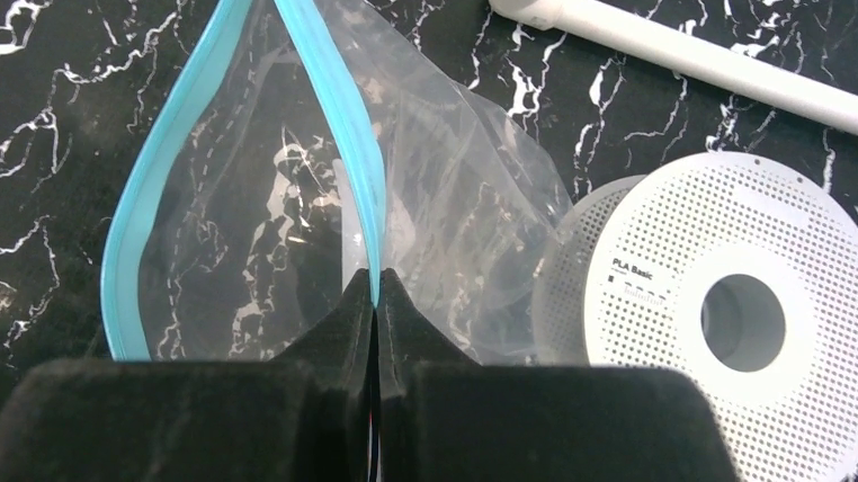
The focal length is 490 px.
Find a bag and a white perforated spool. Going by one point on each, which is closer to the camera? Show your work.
Bag: at (298, 118), depth ≈ 32.0 cm
White perforated spool: at (723, 216), depth ≈ 28.1 cm
Depths: 28.1 < 32.0
Closer to the camera: white perforated spool
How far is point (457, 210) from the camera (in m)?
0.325
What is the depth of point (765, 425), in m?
0.267
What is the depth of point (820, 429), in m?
0.271
